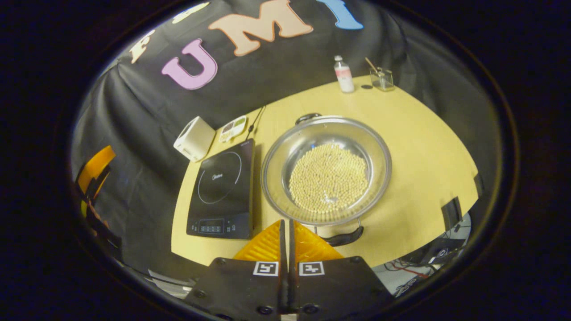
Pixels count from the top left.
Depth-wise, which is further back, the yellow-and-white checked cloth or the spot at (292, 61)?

Not visible.

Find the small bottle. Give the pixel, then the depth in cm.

(344, 74), 40.6 centimetres

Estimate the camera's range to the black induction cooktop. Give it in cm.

Approx. 35.6 centimetres.

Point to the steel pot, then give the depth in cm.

(326, 170), 32.8 centimetres

